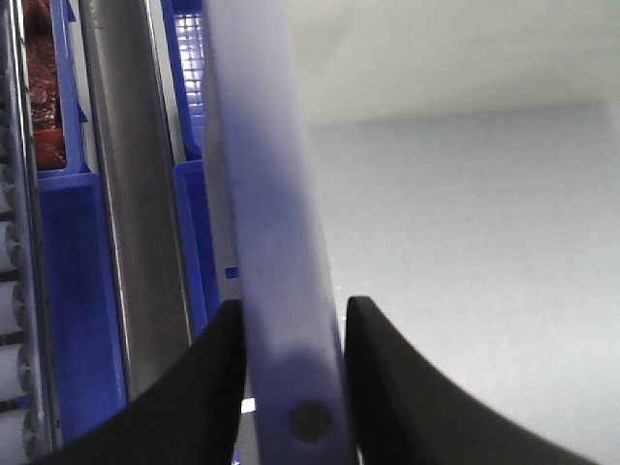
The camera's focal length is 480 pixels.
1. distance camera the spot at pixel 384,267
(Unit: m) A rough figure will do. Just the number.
0.31
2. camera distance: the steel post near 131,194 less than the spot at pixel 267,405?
nope
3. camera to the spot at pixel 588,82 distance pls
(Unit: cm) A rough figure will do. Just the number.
31
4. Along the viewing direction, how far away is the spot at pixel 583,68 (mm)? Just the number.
293
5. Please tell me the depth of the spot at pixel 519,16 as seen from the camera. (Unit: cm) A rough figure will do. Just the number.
23
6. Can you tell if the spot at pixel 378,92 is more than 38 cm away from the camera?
nope
